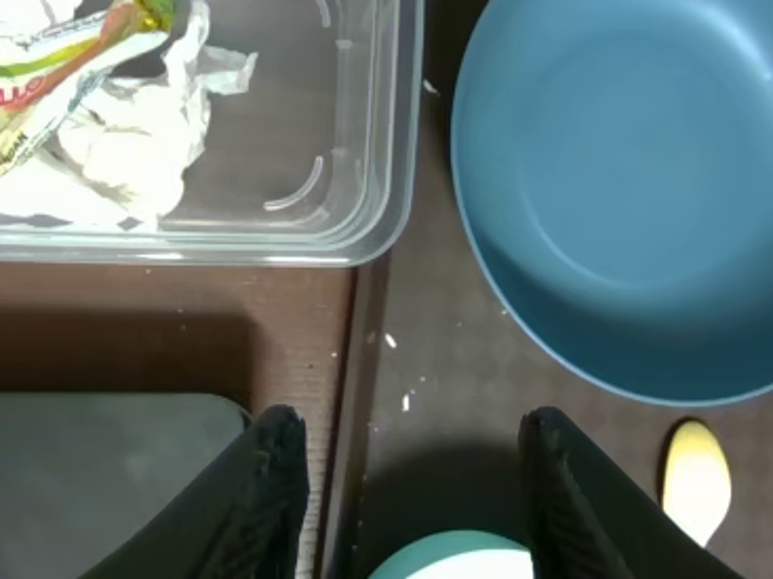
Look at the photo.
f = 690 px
Query: How far in the gripper's pointing direction does the bowl at pixel (683, 175) lie beyond the fingertips in centimetres? Digits only.
Result: 22
Query: quick check: the bowl at pixel (683, 175) left or right of the tool tip
Result: right
